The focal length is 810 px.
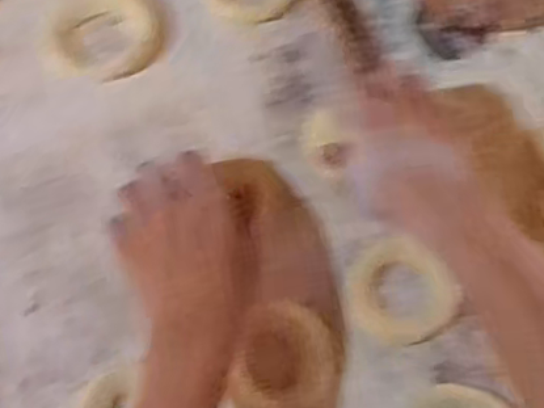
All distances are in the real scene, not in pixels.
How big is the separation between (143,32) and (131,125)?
81 mm

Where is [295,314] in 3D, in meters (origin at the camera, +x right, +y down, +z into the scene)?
(0.017, 0.078, 0.571)

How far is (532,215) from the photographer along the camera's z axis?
0.633 meters

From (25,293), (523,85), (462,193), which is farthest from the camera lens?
(523,85)

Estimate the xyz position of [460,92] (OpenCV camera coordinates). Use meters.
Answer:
(0.159, -0.094, 0.679)

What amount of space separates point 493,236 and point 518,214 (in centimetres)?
14.1

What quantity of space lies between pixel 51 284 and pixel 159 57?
19.9 cm

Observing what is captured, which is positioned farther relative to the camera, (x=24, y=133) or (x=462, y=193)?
(x=24, y=133)

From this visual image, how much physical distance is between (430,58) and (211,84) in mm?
191

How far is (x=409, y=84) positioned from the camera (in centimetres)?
57.0

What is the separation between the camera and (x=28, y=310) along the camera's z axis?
23.17 inches

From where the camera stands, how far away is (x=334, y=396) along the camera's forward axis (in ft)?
1.868

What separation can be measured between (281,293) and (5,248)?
0.206 metres

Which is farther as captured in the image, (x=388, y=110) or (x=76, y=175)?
(x=76, y=175)

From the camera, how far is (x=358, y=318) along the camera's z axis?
22.47 inches

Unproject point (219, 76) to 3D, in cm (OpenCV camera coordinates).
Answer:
(-4.1, -10.1, 64.6)

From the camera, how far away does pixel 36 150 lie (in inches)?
24.78

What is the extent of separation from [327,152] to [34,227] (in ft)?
0.736

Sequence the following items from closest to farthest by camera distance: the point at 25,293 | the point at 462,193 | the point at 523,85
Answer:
the point at 462,193 → the point at 25,293 → the point at 523,85

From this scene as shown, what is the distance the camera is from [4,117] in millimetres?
638

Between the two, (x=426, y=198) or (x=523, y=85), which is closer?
(x=426, y=198)

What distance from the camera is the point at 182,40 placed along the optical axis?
658mm

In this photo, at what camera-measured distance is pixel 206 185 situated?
0.551 metres
